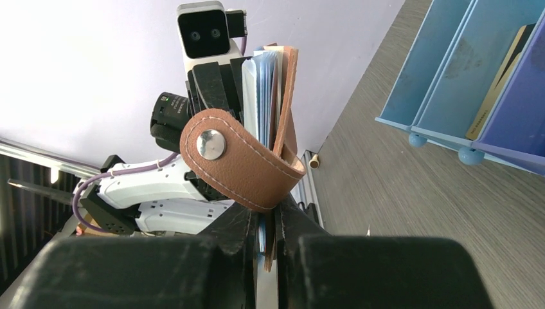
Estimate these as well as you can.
### Estimate the camera's range to the blue tray at <444, 71>. [m]
0.260 m

### How much distance separates the camera from the snap stud at <211, 145> (m)?
0.084 m

### Identify the one closer to the camera: the spot at <447, 107> or the spot at <519, 143>.
the spot at <519, 143>

### Can you tell how far the spot at <126, 56> is from the camera (m)?
0.648 m

### How much distance separates the camera from the spot at <167, 179> (m)?
0.389 m

